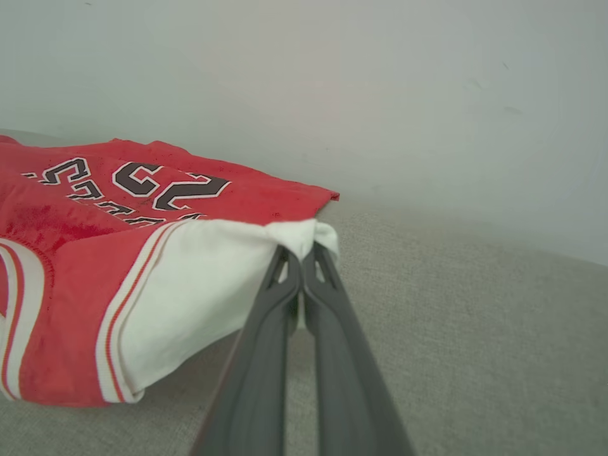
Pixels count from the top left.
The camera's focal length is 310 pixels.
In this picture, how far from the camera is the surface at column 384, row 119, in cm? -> 44.8
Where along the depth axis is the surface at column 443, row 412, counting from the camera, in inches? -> 7.4
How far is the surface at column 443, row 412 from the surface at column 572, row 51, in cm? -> 40.5
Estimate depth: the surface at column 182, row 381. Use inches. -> 7.6
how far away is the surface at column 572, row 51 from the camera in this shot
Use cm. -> 33.4
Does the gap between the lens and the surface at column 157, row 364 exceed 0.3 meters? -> nope
